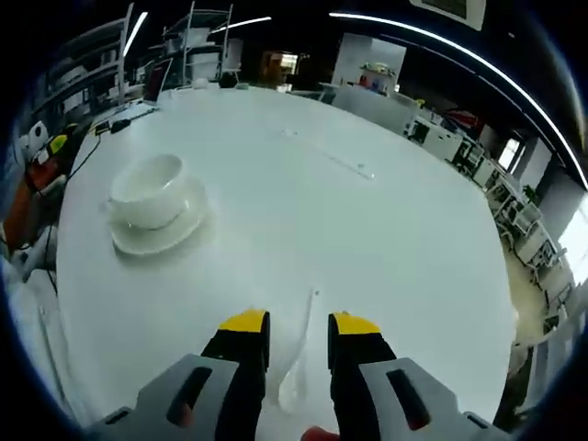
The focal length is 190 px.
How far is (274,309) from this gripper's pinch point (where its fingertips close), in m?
0.061

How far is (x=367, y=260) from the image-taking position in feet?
0.752

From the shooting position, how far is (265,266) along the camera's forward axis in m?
0.201

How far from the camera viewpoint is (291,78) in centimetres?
431.0

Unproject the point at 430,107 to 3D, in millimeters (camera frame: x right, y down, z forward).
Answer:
(3327, -2894, 3429)

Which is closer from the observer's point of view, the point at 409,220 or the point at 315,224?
the point at 315,224

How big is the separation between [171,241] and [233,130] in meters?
0.379

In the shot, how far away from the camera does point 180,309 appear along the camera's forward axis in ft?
0.486

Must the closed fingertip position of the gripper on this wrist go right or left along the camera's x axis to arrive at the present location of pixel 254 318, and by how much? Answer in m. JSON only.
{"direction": "left", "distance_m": 0.035}

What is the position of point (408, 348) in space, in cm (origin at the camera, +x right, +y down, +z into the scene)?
(11.8, 13.6, 15.2)

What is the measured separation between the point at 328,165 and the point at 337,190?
0.270 ft

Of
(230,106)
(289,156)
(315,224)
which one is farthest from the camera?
(230,106)

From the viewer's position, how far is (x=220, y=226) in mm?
227

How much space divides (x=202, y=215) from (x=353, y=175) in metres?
0.285

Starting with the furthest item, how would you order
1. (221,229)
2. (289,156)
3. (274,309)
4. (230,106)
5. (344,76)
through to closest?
1. (344,76)
2. (230,106)
3. (289,156)
4. (221,229)
5. (274,309)

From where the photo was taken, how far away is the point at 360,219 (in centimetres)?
28.2

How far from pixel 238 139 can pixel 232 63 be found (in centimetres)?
581.8

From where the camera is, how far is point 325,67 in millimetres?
4140

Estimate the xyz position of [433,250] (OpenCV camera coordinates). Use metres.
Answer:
(0.220, 0.046, 0.261)

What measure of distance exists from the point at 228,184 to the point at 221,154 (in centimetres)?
10.7

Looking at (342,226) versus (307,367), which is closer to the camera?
(307,367)

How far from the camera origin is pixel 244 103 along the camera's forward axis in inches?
27.08

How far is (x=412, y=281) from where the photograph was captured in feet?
0.705

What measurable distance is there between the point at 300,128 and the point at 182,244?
0.468m

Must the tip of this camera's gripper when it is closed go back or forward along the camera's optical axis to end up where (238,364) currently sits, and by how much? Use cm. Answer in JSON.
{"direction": "back", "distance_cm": 7.0}

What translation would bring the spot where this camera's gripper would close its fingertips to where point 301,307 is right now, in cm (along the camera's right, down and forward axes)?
(-0.8, 2.7, 4.8)

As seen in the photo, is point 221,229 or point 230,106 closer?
point 221,229
